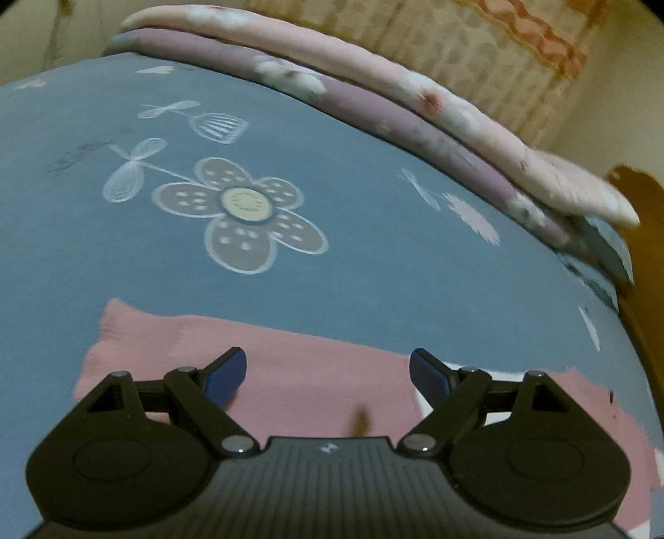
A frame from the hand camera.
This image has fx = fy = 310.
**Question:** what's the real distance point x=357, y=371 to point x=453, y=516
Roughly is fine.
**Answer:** 17 cm

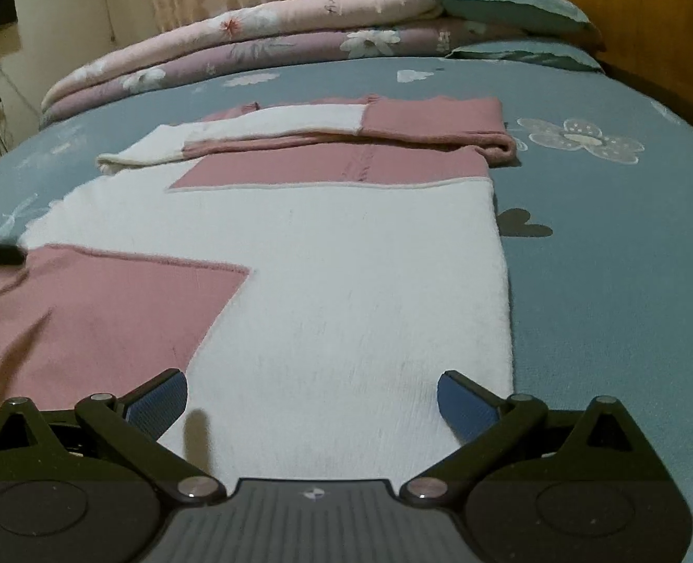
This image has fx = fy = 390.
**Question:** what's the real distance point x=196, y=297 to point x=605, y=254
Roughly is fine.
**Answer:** 24 cm

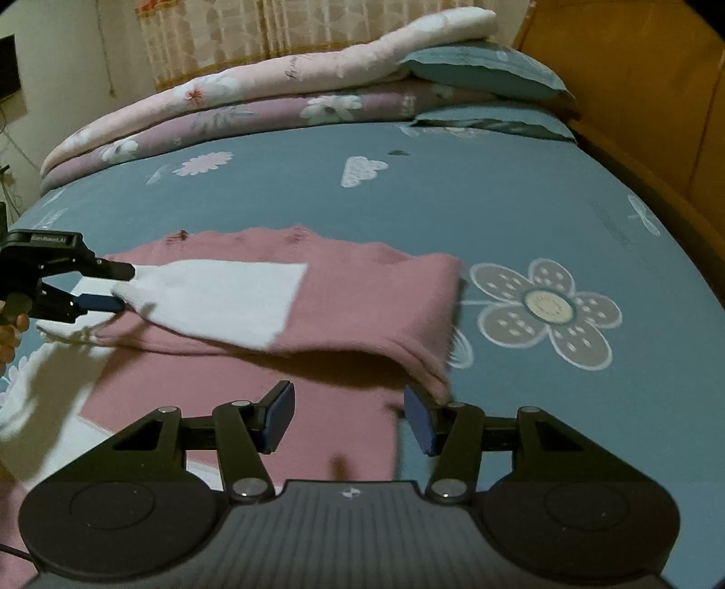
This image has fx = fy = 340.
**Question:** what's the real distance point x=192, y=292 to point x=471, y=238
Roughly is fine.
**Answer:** 30 cm

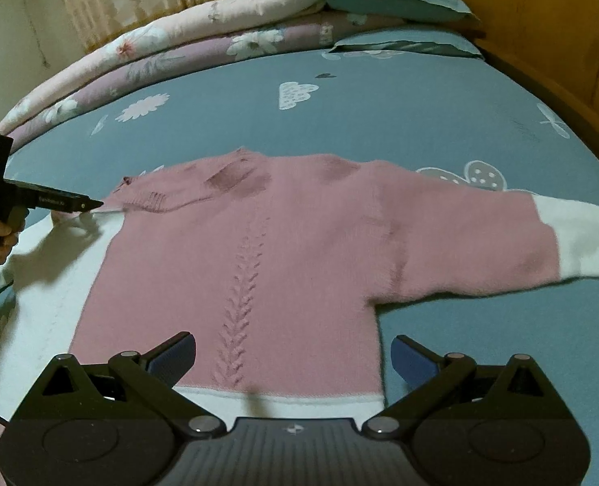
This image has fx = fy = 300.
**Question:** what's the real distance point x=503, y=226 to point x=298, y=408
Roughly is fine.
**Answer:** 24 cm

